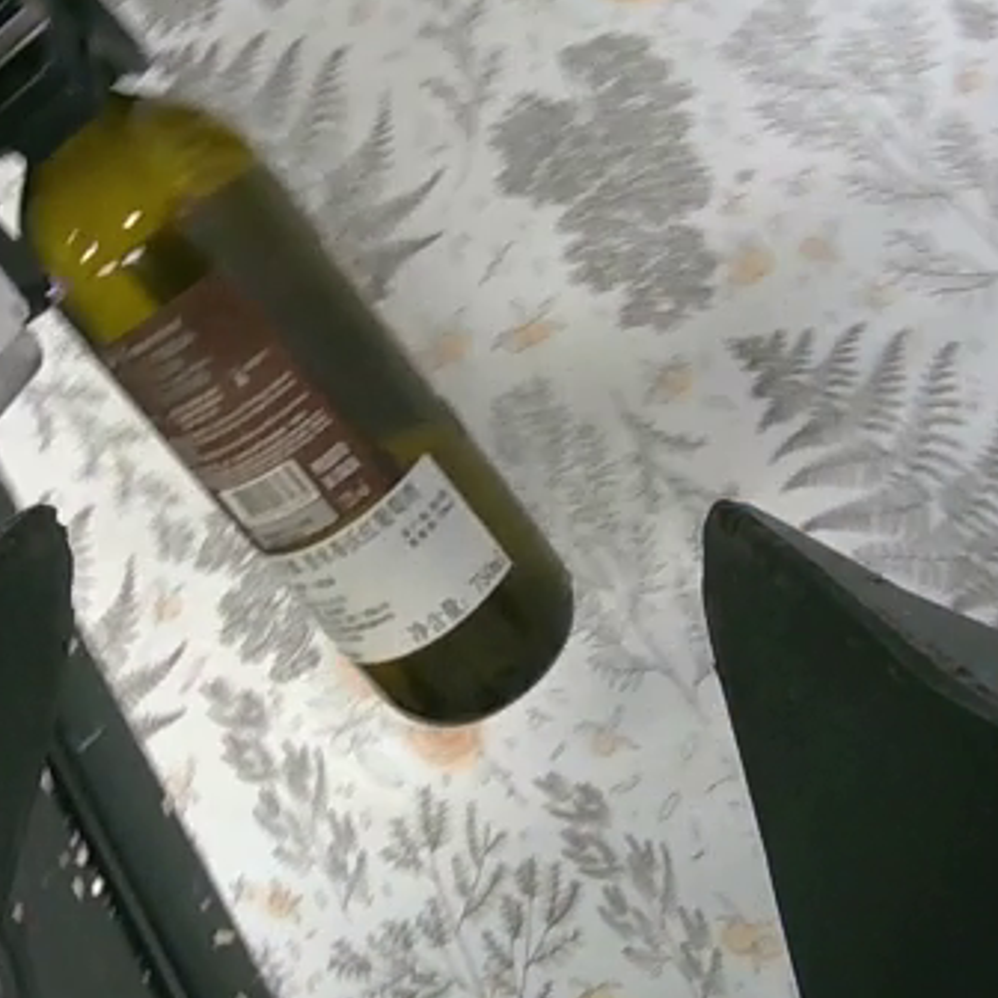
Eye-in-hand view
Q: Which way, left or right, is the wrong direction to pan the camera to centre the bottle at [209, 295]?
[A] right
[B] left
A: [A] right
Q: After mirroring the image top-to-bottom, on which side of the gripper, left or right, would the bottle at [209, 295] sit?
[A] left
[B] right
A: [A] left
